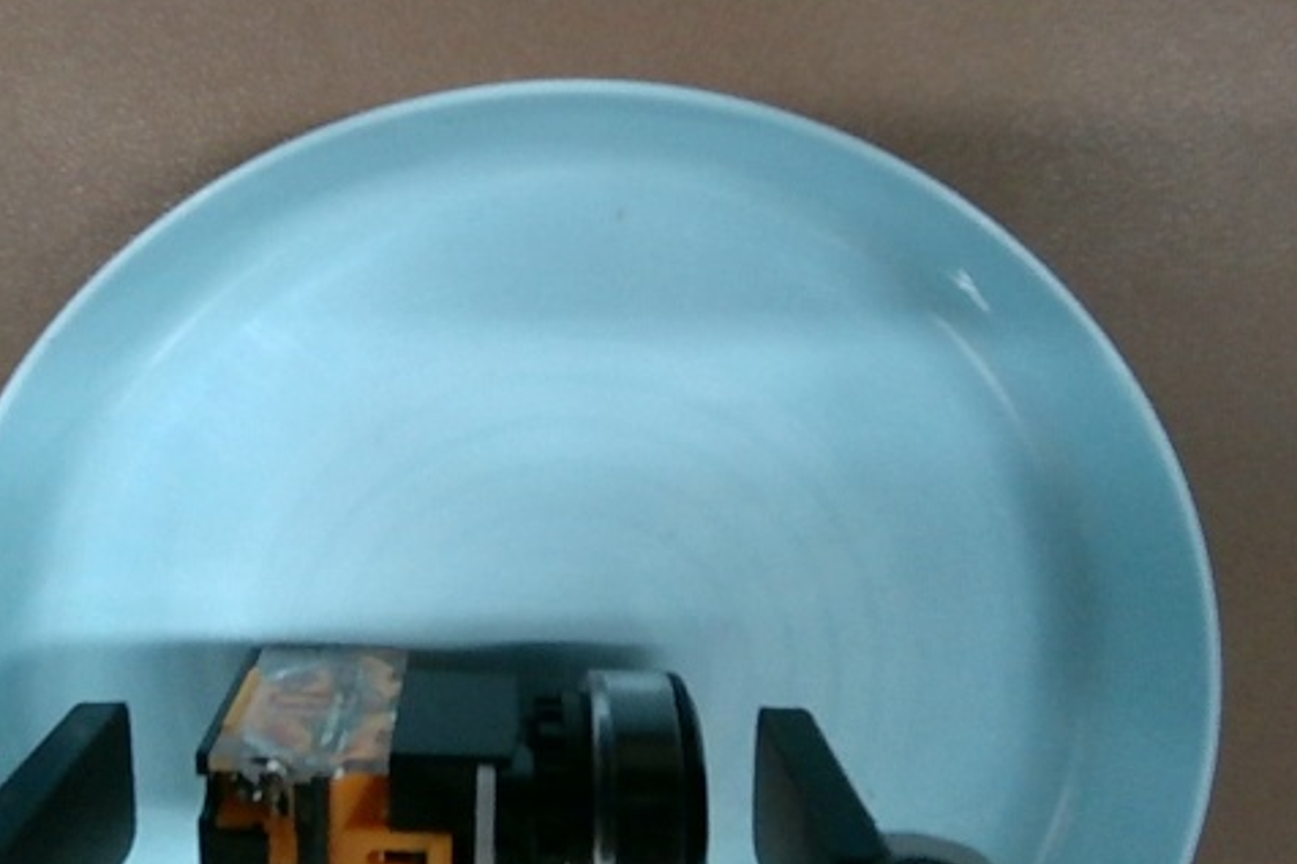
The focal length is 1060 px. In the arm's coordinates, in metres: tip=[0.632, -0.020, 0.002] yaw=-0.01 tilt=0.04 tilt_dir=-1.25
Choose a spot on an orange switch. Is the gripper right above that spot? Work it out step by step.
Orange switch: pixel (420, 819)
Going straight down, the gripper lands at: (443, 765)
Offset right in the image ≈ -0.001 m
Offset up in the image ≈ 0.008 m (measured parallel to the ground, though from here the point appears below the landing spot)
Image right, in the arm's axes = (cos(yaw), sin(yaw)) = (cos(-0.01), sin(-0.01)) = (1.000, -0.010)
Image up, in the arm's axes = (-sin(yaw), cos(yaw)) = (0.010, 1.000)
Move = offset right × image right + offset up × image up = -0.001 × (1.000, -0.010) + 0.008 × (0.010, 1.000) = (-0.001, 0.008) m
New position = tip + move = (0.632, -0.020) + (-0.001, 0.008) = (0.631, -0.012) m
Distance to move = √((-0.001)² + 0.008²) = 0.008 m
Lined up (within 0.02 m)? 0.008 < 0.02, so yes
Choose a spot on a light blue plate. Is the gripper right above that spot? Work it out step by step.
Light blue plate: pixel (587, 331)
Going straight down, the gripper lands at: (443, 765)
Offset right in the image ≈ 0.022 m
Offset up in the image ≈ 0.067 m
Image right, in the arm's axes = (cos(yaw), sin(yaw)) = (cos(-0.01), sin(-0.01)) = (1.000, -0.010)
Image up, in the arm's axes = (-sin(yaw), cos(yaw)) = (0.010, 1.000)
Move = offset right × image right + offset up × image up = 0.022 × (1.000, -0.010) + 0.067 × (0.010, 1.000) = (0.023, 0.067) m
New position = tip + move = (0.632, -0.020) + (0.023, 0.067) = (0.655, 0.047) m
Distance to move = √(0.023² + 0.067²) = 0.071 m
Lined up (within 0.02 m)? 0.071 ≥ 0.02, so no
